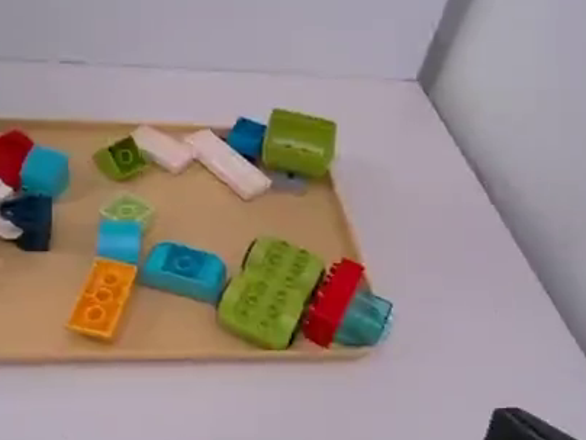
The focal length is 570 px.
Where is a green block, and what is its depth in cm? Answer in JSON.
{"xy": [299, 144], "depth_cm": 52.5}
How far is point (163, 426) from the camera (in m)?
0.37
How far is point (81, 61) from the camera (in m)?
0.67
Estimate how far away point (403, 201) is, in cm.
55.9
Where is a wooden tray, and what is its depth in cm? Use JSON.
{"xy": [2, 314], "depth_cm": 40.9}
